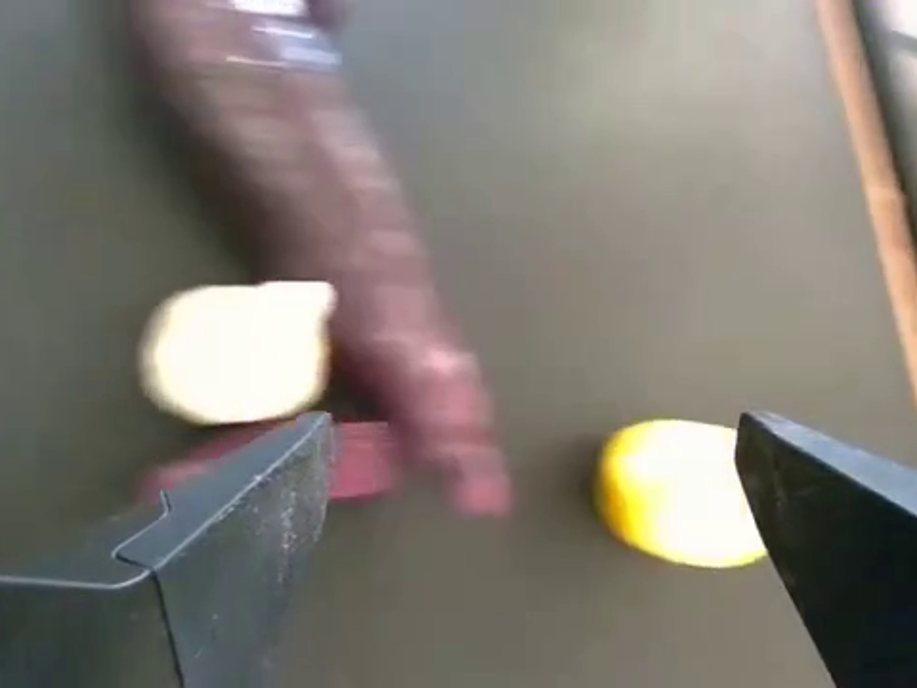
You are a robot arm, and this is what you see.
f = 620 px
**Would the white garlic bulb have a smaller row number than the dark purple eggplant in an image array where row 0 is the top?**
no

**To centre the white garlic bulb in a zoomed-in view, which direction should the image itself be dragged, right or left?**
right

